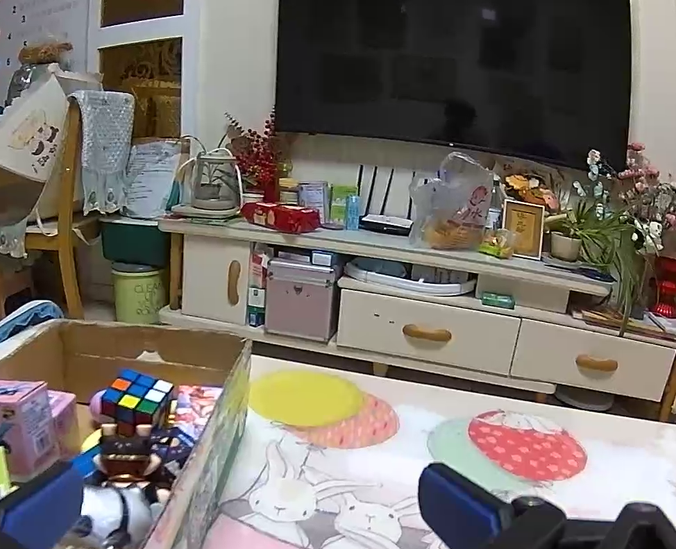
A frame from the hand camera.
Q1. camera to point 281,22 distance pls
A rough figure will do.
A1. 5 feet.

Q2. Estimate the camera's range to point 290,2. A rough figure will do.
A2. 5 feet.

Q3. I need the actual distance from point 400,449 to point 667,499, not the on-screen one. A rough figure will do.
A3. 1 foot.

